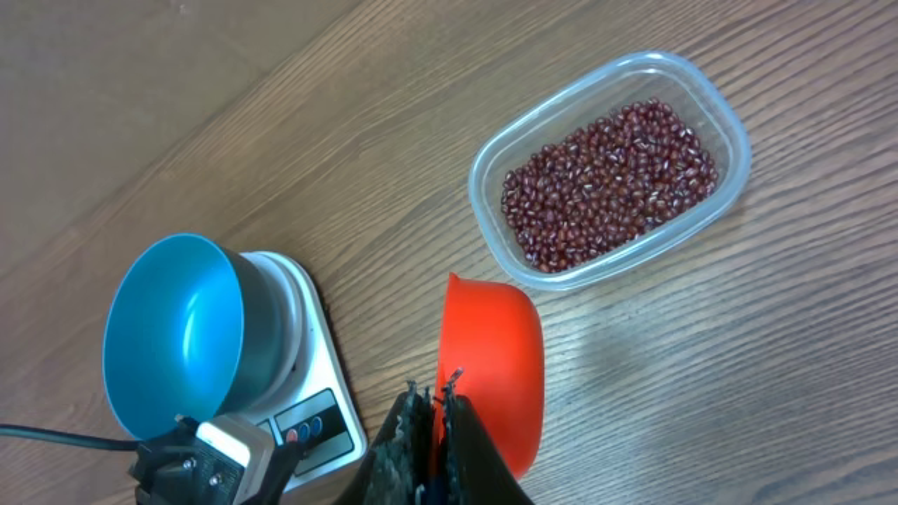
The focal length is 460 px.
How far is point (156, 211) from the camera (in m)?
0.570
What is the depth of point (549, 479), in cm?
32.1
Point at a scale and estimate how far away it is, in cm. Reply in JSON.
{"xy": [303, 411], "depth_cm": 39.3}
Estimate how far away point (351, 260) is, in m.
0.429
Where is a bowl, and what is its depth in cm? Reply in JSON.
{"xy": [650, 75], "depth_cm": 28.5}
